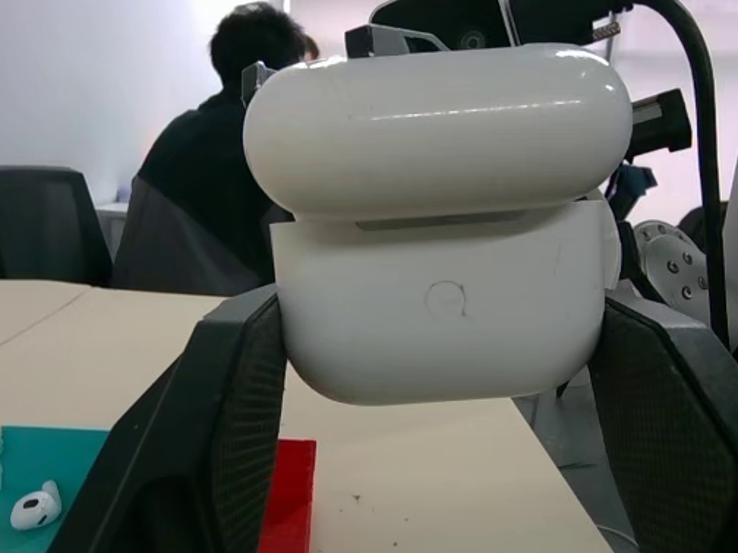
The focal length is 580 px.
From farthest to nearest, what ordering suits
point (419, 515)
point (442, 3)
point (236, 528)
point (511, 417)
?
point (511, 417)
point (419, 515)
point (442, 3)
point (236, 528)

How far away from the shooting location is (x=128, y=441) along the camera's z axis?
0.214ft

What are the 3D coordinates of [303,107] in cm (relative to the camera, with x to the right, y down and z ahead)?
(-0.9, -2.2, 7.6)

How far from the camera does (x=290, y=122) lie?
7.6 centimetres

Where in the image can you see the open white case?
(441,246)

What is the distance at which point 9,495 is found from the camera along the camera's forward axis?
295mm

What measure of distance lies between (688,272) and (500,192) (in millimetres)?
200

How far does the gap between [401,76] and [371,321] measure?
0.115 feet

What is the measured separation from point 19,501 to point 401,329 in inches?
10.69

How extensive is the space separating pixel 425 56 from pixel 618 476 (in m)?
0.066

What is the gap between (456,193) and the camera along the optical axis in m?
0.077

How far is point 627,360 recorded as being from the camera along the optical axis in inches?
3.21

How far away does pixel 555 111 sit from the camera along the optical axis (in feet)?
0.238

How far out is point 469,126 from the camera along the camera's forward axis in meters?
0.073

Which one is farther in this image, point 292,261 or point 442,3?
point 442,3

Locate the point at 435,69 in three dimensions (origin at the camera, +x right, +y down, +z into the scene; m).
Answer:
(0.009, -0.028, 0.076)

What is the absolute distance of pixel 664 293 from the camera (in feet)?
0.771

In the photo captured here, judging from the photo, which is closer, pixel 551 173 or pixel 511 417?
pixel 551 173
